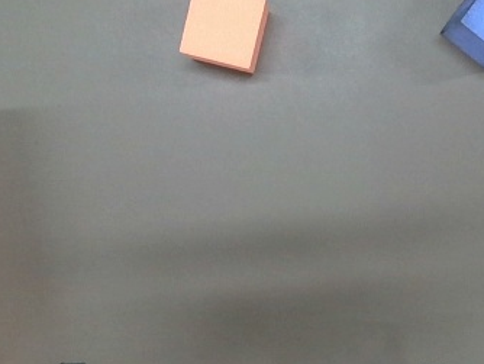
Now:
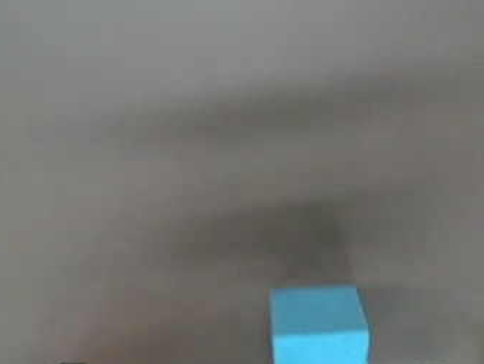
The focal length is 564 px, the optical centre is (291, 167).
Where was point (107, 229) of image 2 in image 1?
[236, 328]
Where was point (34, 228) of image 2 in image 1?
[185, 322]
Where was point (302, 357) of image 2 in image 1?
out of view
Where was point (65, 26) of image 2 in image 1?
[234, 188]
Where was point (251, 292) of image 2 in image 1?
out of view
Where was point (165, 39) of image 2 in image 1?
[297, 201]
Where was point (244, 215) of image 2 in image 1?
[334, 326]
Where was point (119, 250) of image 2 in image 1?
[242, 344]
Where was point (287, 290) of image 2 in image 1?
out of view
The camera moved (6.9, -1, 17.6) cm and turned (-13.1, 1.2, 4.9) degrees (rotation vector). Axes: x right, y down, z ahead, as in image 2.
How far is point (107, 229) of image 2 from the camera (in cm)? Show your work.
In image 1: (236, 328)
Lens distortion: small
With the camera's turn undone = (236, 328) rotated by (13.1, -1.2, -4.9) degrees = (234, 200)
Disparity in x = 234 - 107 = 127 px
Pixels from centre = 234 - 291 = -57 px
Depth = (focal length × move right - pixels from centre × move ahead) / disparity = (564 × 6.9 - (-57) × 17.6) / 127 = (3891.6 - (-1003.2)) / 127 = 4894.8 / 127 = 38.5 cm
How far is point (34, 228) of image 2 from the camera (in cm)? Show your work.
In image 1: (185, 322)
Lens distortion: small
With the camera's turn undone = (185, 322) rotated by (13.1, -1.2, -4.9) degrees = (185, 198)
Disparity in x = 185 - 34 = 151 px
Pixels from centre = 185 - 291 = -106 px
Depth = (focal length × move right - pixels from centre × move ahead) / disparity = (564 × 6.9 - (-106) × 17.6) / 151 = (3891.6 - (-1865.6)) / 151 = 5757.2 / 151 = 38.1 cm
